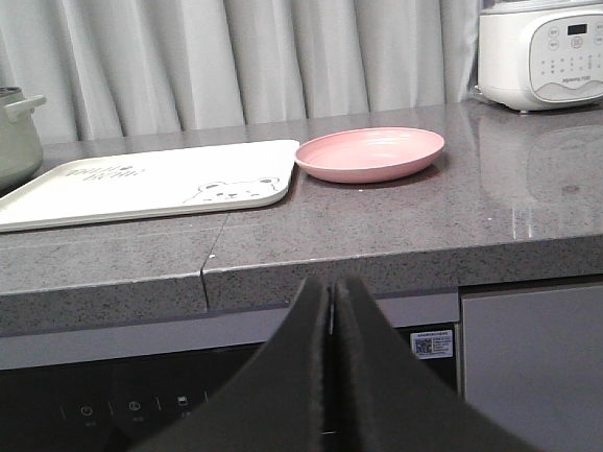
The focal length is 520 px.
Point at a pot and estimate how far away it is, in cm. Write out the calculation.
Pixel: (19, 141)
Opposite edges: (22, 93), (22, 180)
Size in pixels = 180 - 93 = 87 px
Real size: about 13.0 cm
Depth = focal length * real size / size in pixels = 520 * 13.0 / 87 = 77.7 cm
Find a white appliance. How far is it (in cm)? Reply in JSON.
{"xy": [550, 34], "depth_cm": 81.0}
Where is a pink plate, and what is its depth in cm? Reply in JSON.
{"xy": [383, 153], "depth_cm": 72.2}
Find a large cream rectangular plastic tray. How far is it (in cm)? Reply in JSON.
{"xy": [233, 175], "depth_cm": 69.8}
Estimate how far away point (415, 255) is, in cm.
45.1
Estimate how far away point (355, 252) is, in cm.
45.9
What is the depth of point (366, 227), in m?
0.507
